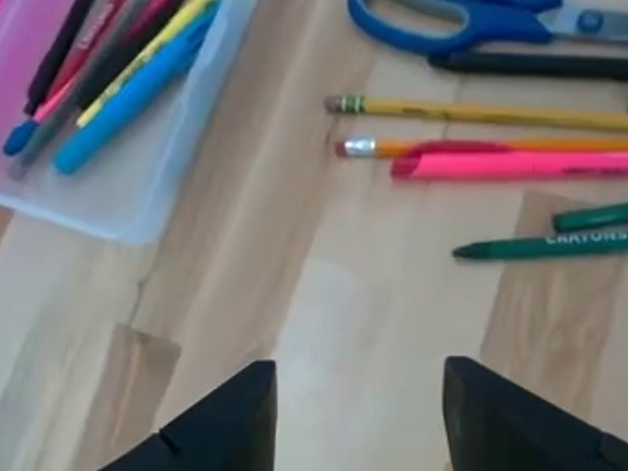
Query: Determine whether the scissors near [523, 4] is positioned to the right of the gripper in the frame.
Result: Yep.
Query: Should the arm shift up or down, in the image from its camera, to be aimed at the scissors near [523, 4]?
Result: Up.
Query: What forward distance along the tool axis separates the fingertips from the scissors near [523, 4]?
Result: ~21.1 cm.
